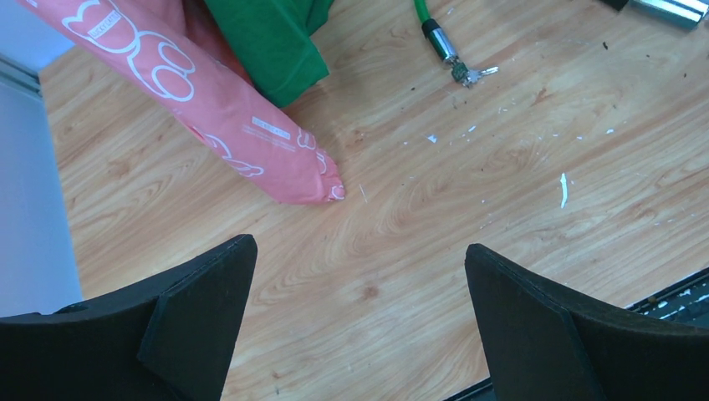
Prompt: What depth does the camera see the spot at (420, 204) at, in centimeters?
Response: Approximately 37.1 cm.

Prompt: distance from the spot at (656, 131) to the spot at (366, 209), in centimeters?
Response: Approximately 28.1 cm.

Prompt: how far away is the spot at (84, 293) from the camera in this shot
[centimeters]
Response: Approximately 46.6 cm.

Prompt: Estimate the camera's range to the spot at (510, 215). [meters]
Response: Approximately 0.344 m.

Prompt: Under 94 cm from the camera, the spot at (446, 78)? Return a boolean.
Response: True

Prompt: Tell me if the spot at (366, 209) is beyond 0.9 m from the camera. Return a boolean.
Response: False

